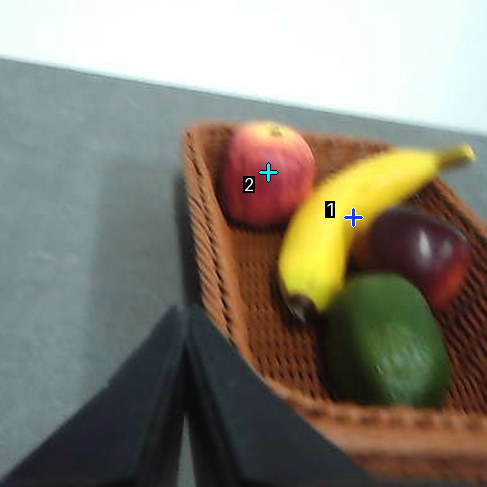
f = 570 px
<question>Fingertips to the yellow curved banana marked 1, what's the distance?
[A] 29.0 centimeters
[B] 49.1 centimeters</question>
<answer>A</answer>
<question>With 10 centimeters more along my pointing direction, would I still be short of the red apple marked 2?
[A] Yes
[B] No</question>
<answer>A</answer>
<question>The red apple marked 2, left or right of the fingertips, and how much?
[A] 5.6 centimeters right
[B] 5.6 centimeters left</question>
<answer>A</answer>
